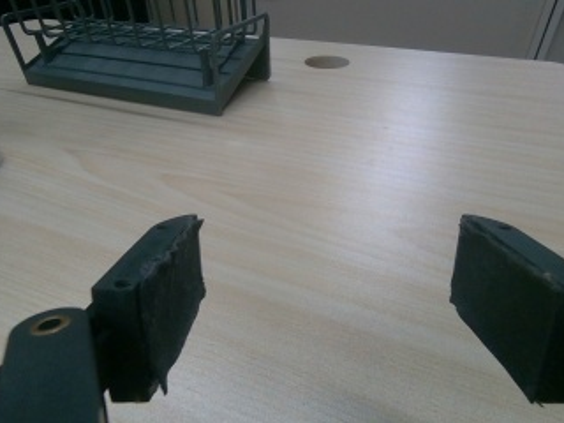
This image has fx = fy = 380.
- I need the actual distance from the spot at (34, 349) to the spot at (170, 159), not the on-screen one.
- Roughly 0.224 m
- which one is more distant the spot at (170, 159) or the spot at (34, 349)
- The spot at (170, 159)
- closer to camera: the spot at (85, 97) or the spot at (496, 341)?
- The spot at (496, 341)
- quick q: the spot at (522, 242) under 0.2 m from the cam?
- Yes
